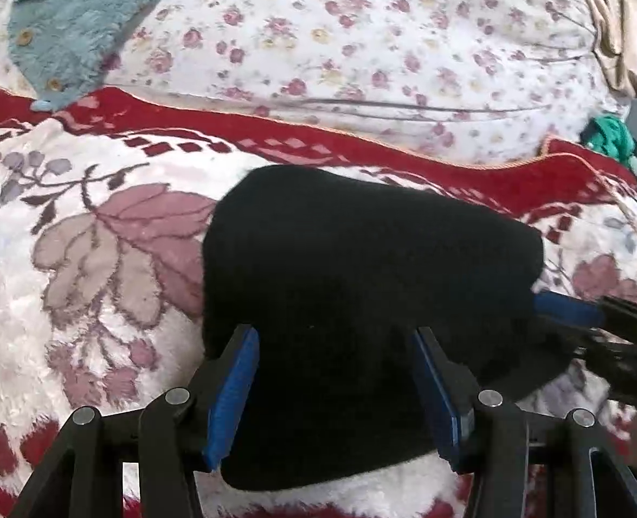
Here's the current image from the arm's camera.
1. What's the spatial distance between pixel x=361, y=37 and the white flower-print quilt at x=365, y=8 (millimetres)? No need to be exact.
~52 mm
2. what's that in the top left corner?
it's a fuzzy light blue-teal piece of fabric with what look like buttons on it.
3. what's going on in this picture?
robot grippers are reaching toward a piece of folded black fabric lying on a red and white floral blanket, with more fabrics behind it.
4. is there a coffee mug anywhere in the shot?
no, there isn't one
